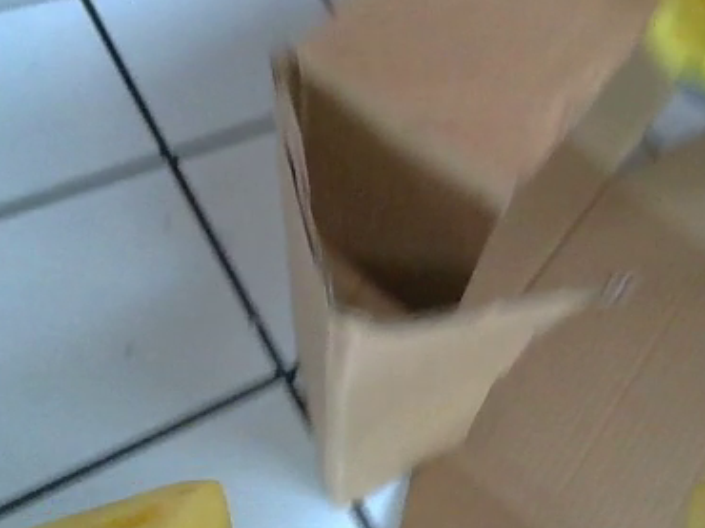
Q1. camera to the paper box at x=601, y=355 distance pls
(a) 597 millimetres
(b) 1280 millimetres
(c) 279 millimetres
A1. c

Q2. Find the distance between point x=391, y=437 and the camera.
(a) 199 millimetres
(b) 342 millimetres
A2. a

Q3. Where along the depth axis is point x=597, y=61, counting from the camera?
(a) 90 millimetres
(b) 139 millimetres
A3. b

Q4. Point x=654, y=193 is how far from the camera?
(a) 321 millimetres
(b) 474 millimetres
A4. a

Q5. How far is point x=597, y=61 located from the paper box at x=601, y=355?
(a) 257 millimetres
(b) 402 millimetres
(c) 106 millimetres
(d) 165 millimetres
A5. d

Q6. What's the spatial distance between point x=380, y=366 and point x=391, y=437?
(a) 121 millimetres
(b) 20 millimetres
(c) 66 millimetres
(d) 37 millimetres
A6. c

